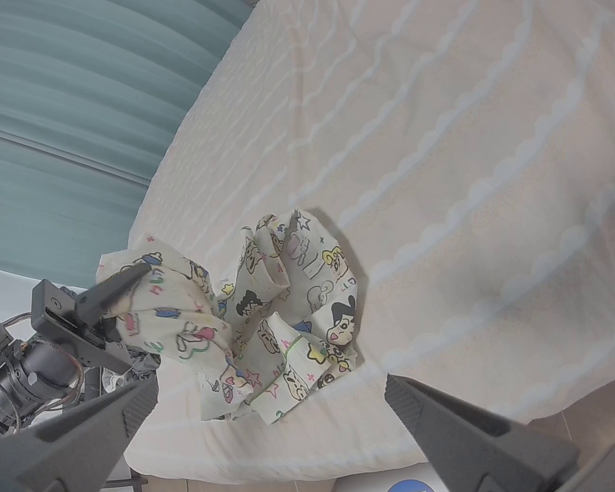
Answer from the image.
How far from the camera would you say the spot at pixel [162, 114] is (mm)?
Its depth is about 1303 mm.
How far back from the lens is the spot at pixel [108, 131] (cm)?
About 120.0 cm.
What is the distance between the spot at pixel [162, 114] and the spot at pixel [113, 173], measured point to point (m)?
Roughly 0.581 m in a straight line.
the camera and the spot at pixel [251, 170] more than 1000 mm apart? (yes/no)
no
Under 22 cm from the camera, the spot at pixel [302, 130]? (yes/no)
no
